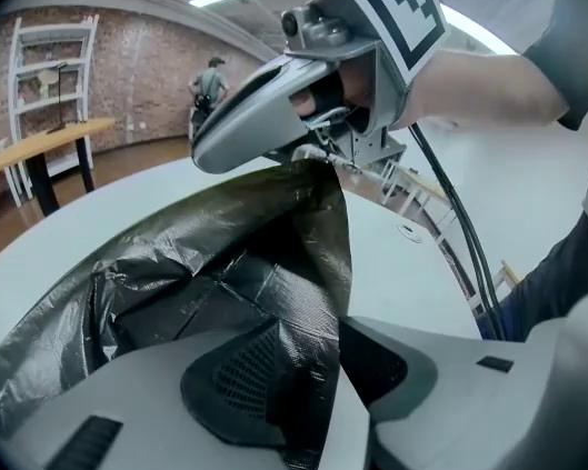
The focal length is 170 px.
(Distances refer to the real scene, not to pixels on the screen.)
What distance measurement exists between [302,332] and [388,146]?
0.180 metres

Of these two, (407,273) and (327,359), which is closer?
(327,359)

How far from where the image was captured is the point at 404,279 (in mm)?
206

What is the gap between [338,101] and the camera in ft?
0.282

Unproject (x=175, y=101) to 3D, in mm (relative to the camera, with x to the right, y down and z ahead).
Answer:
(-2455, -2672, 2480)

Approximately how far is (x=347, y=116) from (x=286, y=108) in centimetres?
4.4

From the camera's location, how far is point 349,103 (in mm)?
88

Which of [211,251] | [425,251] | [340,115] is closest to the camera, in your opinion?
[340,115]

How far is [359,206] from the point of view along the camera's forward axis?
0.356 m

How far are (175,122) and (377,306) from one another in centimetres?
441.8

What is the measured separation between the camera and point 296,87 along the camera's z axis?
0.236 ft

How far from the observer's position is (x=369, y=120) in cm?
8.9

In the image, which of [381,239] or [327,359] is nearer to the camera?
[327,359]

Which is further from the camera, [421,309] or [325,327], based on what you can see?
[421,309]

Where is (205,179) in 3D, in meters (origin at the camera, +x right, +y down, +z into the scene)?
(-0.159, -0.098, 0.275)

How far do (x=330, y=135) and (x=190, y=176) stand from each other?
0.269 meters

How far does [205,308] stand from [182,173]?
0.264m

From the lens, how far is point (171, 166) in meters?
0.284

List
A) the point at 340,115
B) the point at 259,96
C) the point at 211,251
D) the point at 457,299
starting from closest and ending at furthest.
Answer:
the point at 259,96
the point at 340,115
the point at 211,251
the point at 457,299

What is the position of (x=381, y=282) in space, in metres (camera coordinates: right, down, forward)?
(0.110, 0.061, 0.191)

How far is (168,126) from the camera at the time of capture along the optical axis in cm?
266.9

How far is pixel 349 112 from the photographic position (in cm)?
9.3

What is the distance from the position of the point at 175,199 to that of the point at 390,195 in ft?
11.361
